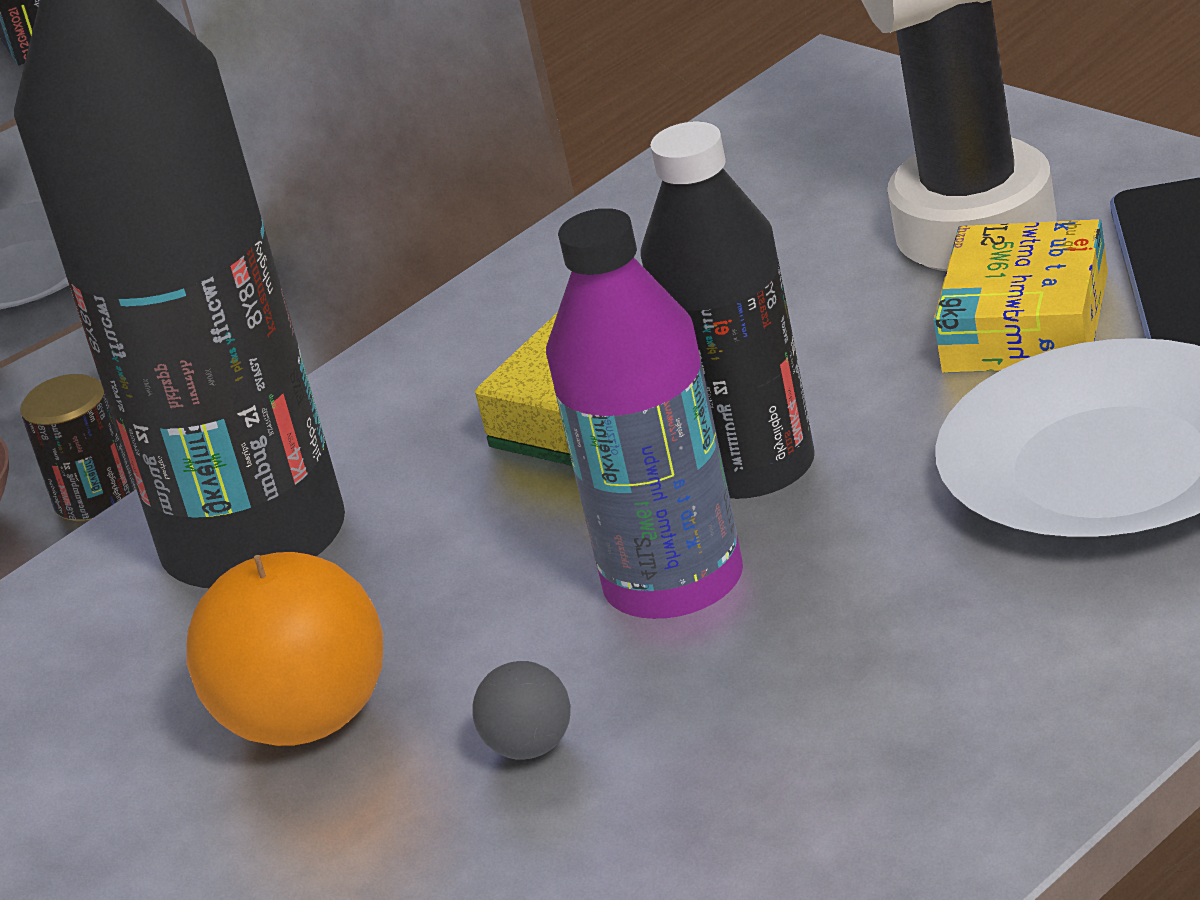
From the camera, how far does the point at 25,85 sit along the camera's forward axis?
4.599 feet

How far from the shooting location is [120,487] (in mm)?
2908

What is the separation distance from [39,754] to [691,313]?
0.34m

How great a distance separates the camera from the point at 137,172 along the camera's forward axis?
54.83 inches

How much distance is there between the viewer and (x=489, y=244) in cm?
275.1

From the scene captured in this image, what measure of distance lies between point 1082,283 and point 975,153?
0.326ft

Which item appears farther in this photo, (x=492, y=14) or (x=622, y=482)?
(x=492, y=14)

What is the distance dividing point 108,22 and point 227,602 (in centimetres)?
24.3

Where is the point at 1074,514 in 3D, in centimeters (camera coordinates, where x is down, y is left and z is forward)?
(2.7, -20.1, 142.7)

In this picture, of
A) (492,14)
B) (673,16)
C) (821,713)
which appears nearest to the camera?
(821,713)

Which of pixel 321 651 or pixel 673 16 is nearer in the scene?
pixel 321 651

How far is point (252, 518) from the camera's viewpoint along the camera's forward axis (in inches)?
58.70

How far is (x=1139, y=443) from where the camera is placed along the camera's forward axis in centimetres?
146.1

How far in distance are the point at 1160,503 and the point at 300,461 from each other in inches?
14.87

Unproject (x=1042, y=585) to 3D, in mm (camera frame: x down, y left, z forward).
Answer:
(56, -184, 1397)

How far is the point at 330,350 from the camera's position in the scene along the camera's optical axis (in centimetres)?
291.4

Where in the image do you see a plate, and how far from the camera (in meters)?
(1081,439), 1.472 meters

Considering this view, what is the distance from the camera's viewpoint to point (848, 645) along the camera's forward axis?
138.9 centimetres
